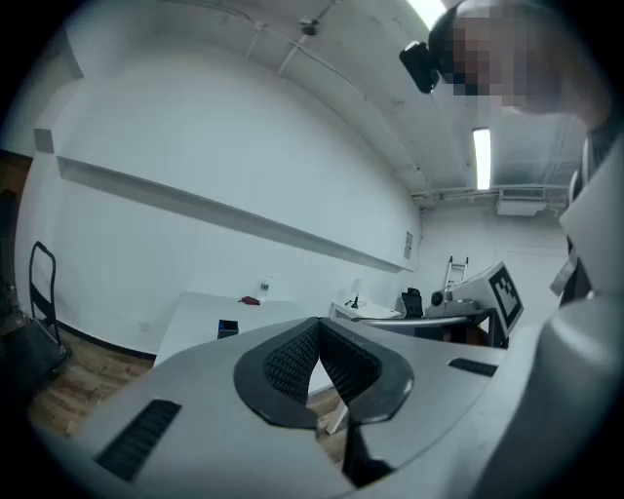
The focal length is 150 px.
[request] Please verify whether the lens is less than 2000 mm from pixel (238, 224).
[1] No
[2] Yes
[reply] 2
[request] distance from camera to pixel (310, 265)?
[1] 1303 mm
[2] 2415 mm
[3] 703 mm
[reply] 1
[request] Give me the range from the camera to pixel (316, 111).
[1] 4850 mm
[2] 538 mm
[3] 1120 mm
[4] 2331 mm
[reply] 3
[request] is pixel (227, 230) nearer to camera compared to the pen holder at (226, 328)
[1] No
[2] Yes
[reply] 1
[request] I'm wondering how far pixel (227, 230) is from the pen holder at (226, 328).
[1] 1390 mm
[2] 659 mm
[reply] 2
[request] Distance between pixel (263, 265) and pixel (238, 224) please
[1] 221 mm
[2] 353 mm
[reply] 2
